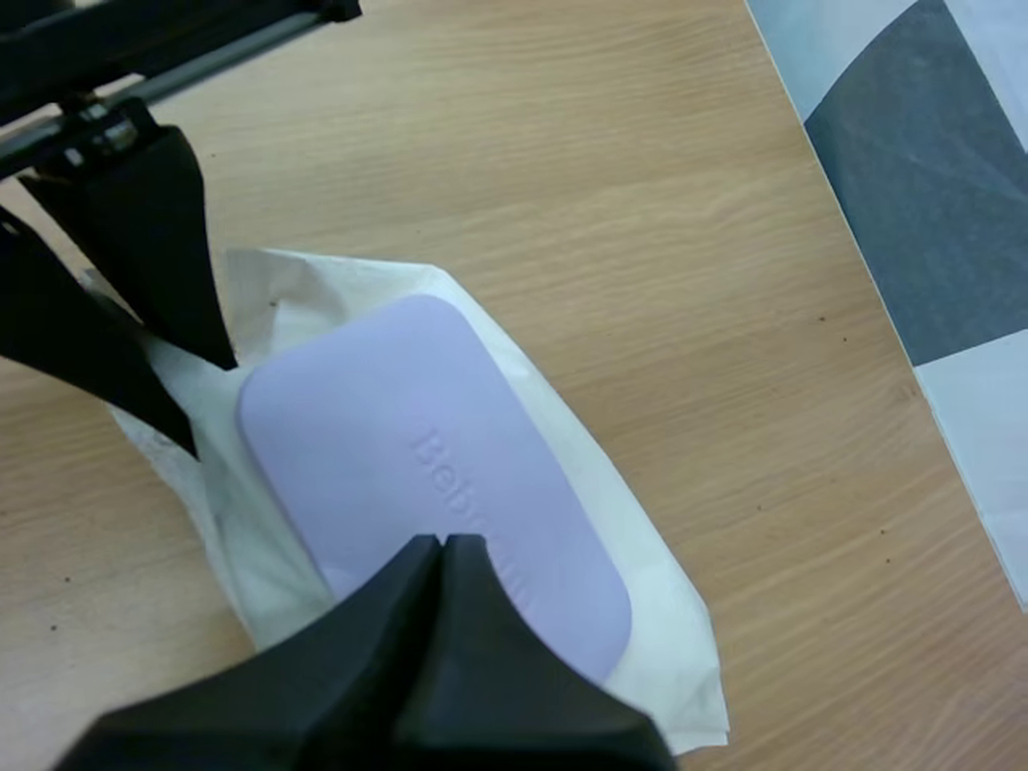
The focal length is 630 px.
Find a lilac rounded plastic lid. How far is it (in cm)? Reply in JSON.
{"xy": [387, 432], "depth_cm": 13.4}
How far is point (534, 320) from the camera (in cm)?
26.0
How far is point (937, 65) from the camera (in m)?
0.283
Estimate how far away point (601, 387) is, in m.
0.261
